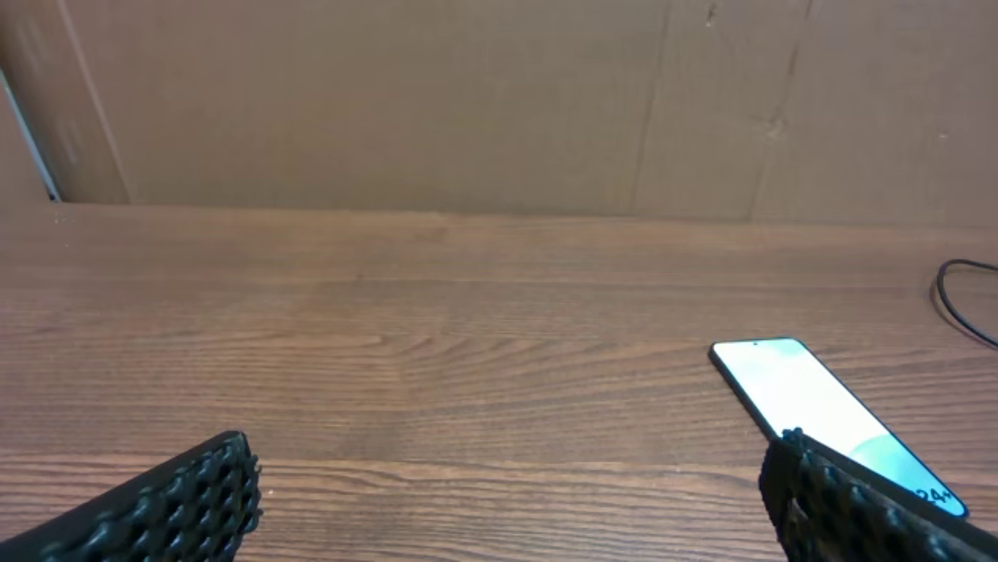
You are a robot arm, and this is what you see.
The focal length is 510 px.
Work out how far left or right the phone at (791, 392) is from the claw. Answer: right: 19.8 centimeters
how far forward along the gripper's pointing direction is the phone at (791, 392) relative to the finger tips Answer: 20.4 centimeters
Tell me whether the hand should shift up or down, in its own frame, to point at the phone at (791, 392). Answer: down
